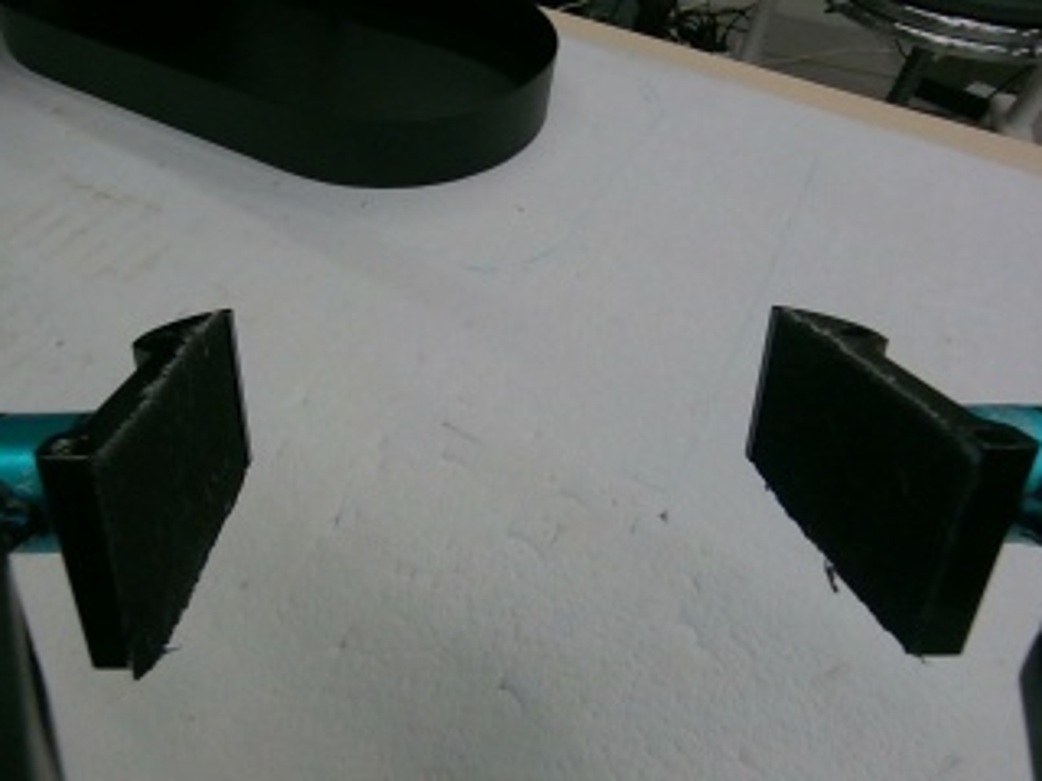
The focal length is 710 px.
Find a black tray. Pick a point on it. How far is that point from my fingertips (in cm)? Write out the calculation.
Where the fingertips would meet: pixel (497, 431), depth ~ 11.2 cm
Black tray: pixel (372, 92), depth ~ 33.1 cm
Ahead = object depth - fingertip depth = 33.1 - 11.2 = 21.9 cm
Right of the fingertips ~ -4.1 cm
Down from the fingertips ~ -14.6 cm
Total distance = sqrt(ahead**2 + right**2 + down**2) = sqrt(21.9**2 + (-4.1)**2 + (-14.6)**2) = 26.6 cm
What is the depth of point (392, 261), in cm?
25.1
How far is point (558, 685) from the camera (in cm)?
15.7
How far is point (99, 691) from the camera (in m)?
0.15
